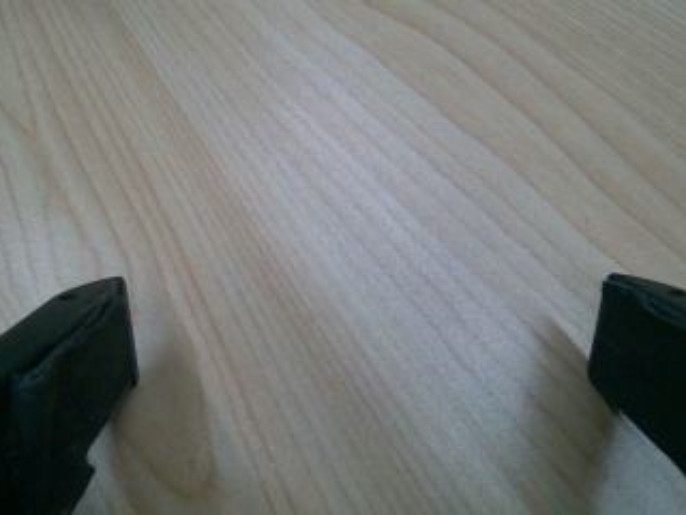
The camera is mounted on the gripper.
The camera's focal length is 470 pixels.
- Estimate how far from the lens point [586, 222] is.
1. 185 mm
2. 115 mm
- 2.
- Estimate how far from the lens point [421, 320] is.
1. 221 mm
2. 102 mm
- 2.
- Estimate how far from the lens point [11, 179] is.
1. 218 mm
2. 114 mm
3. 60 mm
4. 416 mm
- 2.
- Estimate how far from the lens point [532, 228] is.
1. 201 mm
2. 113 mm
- 2.
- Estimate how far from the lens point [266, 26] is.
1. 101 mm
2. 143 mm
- 2.
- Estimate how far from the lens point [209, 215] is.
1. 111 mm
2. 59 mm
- 1.
